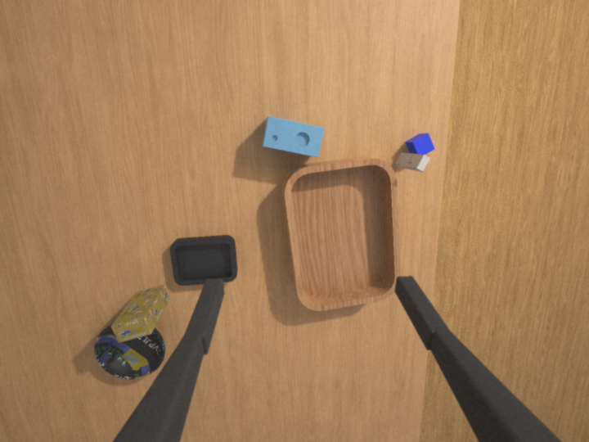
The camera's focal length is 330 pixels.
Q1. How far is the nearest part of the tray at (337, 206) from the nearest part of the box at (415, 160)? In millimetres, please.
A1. 19

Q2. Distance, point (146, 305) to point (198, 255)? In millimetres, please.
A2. 99

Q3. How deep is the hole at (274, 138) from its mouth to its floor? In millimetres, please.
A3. 3

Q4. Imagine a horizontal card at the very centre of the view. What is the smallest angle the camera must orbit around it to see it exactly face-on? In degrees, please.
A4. 16

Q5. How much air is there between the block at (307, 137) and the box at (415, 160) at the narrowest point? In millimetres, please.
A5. 130

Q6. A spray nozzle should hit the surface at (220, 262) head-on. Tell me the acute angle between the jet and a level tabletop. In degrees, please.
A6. 90

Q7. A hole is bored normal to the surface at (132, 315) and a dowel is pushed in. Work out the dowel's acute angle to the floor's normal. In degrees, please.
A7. 90

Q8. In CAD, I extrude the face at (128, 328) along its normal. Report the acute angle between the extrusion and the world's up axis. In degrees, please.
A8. 0

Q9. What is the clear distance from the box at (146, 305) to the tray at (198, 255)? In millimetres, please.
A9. 24

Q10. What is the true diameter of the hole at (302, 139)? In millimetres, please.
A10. 20

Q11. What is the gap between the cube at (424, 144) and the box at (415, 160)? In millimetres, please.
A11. 5

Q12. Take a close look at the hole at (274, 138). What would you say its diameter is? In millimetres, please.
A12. 8

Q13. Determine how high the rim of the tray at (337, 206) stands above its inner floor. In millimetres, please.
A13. 34

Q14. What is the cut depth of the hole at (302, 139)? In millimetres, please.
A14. 5

